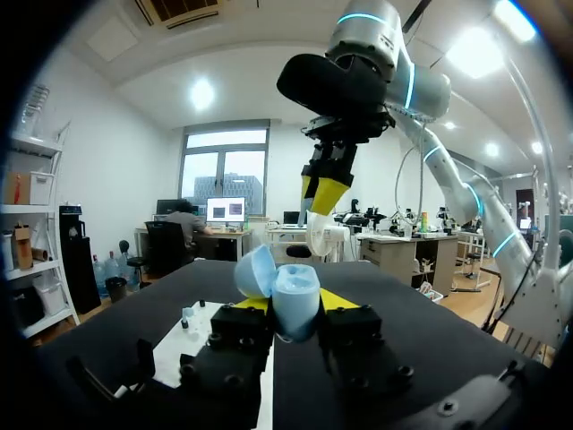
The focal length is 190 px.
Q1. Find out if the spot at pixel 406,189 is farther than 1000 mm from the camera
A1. Yes

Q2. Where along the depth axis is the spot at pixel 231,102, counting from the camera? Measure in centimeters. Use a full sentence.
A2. The estimated depth of the spot at pixel 231,102 from the camera is 213 cm.

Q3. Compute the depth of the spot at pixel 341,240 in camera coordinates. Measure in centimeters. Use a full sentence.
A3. The spot at pixel 341,240 is at a depth of 113 cm.

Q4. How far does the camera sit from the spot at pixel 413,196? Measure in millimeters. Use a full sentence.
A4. The spot at pixel 413,196 lies at roughly 2704 mm from the camera.

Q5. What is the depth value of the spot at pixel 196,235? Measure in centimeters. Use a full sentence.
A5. From where the picture was taken, the spot at pixel 196,235 is about 187 cm away.

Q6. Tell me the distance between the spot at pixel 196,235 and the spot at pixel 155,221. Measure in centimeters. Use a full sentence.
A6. In the real scene, the spot at pixel 196,235 and the spot at pixel 155,221 are separated by 53 cm, point to point.

